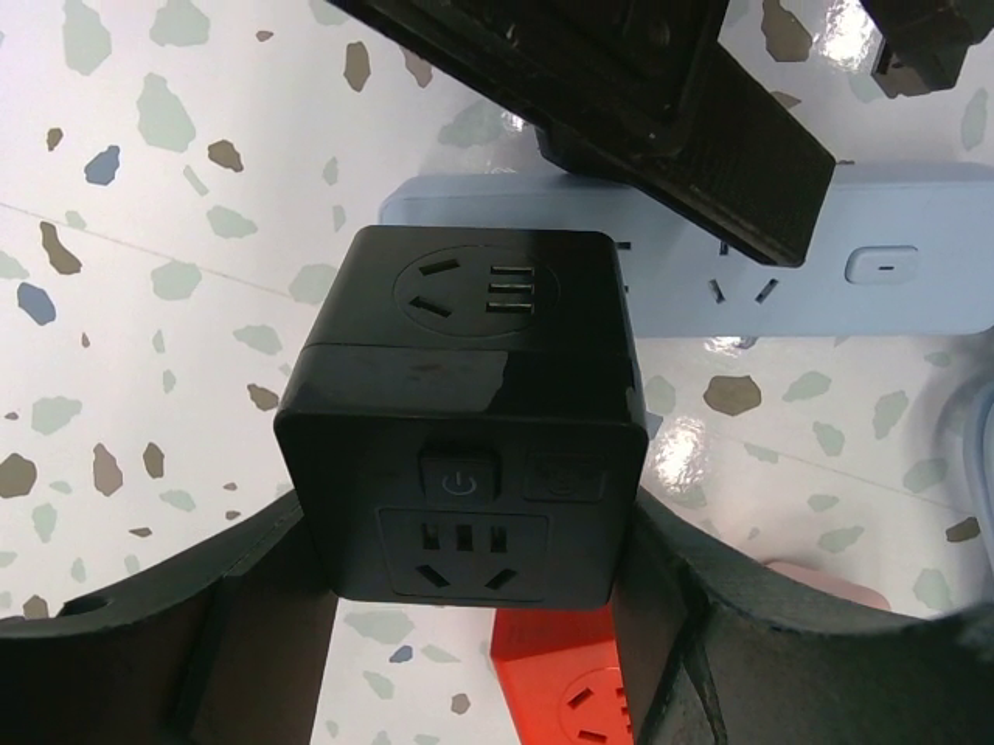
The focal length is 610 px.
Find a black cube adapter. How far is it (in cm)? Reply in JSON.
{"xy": [460, 419], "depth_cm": 9.0}
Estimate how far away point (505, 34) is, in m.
0.062
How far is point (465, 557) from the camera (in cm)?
11.5
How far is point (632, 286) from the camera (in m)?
0.173
